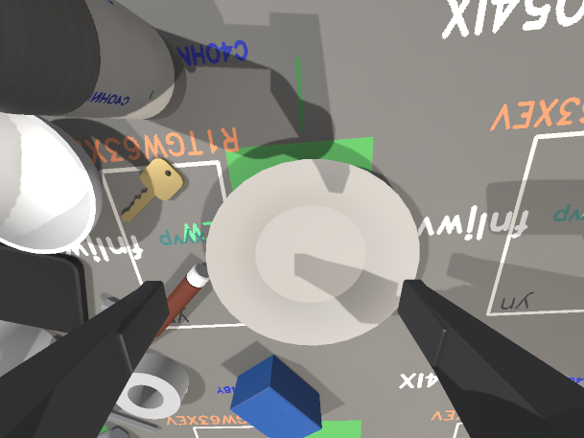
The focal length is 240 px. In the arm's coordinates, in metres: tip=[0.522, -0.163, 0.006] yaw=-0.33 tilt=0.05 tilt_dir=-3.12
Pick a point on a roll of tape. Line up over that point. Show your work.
Roll of tape: pixel (158, 378)
Going straight down, the gripper lands at: (289, 232)
Error right in the picture ≈ -0.110 m
Error up in the picture ≈ -0.132 m
Picture right, in the arm's axes = (cos(yaw), sin(yaw)) = (cos(-0.33), sin(-0.33)) = (0.946, -0.324)
Picture up, in the arm's axes = (-sin(yaw), cos(yaw)) = (0.324, 0.946)
Move = error right × picture right + error up × picture up = -0.110 × (0.946, -0.324) + (-0.132) × (0.324, 0.946) = (-0.147, -0.089) m
Target = tip + move = (0.522, -0.163) + (-0.147, -0.089) = (0.375, -0.252) m
Length of the move = √((-0.147)² + (-0.089)²) = 0.172 m
Already lined up (within 0.02 m)? 0.172 ≥ 0.02, so no
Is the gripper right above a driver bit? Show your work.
Driver bit: pixel (132, 422)
Going straight down, the gripper lands at: (289, 232)
Error right in the picture ≈ -0.163 m
Error up in the picture ≈ -0.221 m
Picture right, in the arm's axes = (cos(yaw), sin(yaw)) = (cos(-0.33), sin(-0.33)) = (0.946, -0.324)
Picture up, in the arm's axes = (-sin(yaw), cos(yaw)) = (0.324, 0.946)
Move = error right × picture right + error up × picture up = -0.163 × (0.946, -0.324) + (-0.221) × (0.324, 0.946) = (-0.226, -0.156) m
Target = tip + move = (0.522, -0.163) + (-0.226, -0.156) = (0.296, -0.319) m
Length of the move = √((-0.226)² + (-0.156)²) = 0.275 m
Lined up (within 0.02 m)? 0.275 ≥ 0.02, so no
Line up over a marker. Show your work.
Marker: pixel (185, 292)
Going straight down, the gripper lands at: (289, 232)
Error right in the picture ≈ -0.076 m
Error up in the picture ≈ -0.045 m
Picture right, in the arm's axes = (cos(yaw), sin(yaw)) = (cos(-0.33), sin(-0.33)) = (0.946, -0.324)
Picture up, in the arm's axes = (-sin(yaw), cos(yaw)) = (0.324, 0.946)
Move = error right × picture right + error up × picture up = -0.076 × (0.946, -0.324) + (-0.045) × (0.324, 0.946) = (-0.086, -0.018) m
Target = tip + move = (0.522, -0.163) + (-0.086, -0.018) = (0.436, -0.181) m
Length of the move = √((-0.086)² + (-0.018)²) = 0.088 m
Already lined up (within 0.02 m)? 0.088 ≥ 0.02, so no
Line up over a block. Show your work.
Block: pixel (277, 402)
Going straight down, the gripper lands at: (289, 232)
Error right in the picture ≈ -0.009 m
Error up in the picture ≈ -0.138 m
Picture right, in the arm's axes = (cos(yaw), sin(yaw)) = (cos(-0.33), sin(-0.33)) = (0.946, -0.324)
Picture up, in the arm's axes = (-sin(yaw), cos(yaw)) = (0.324, 0.946)
Move = error right × picture right + error up × picture up = -0.009 × (0.946, -0.324) + (-0.138) × (0.324, 0.946) = (-0.053, -0.128) m
Target = tip + move = (0.522, -0.163) + (-0.053, -0.128) = (0.469, -0.291) m
Length of the move = √((-0.053)² + (-0.128)²) = 0.139 m
Already lined up (within 0.02 m)? 0.139 ≥ 0.02, so no
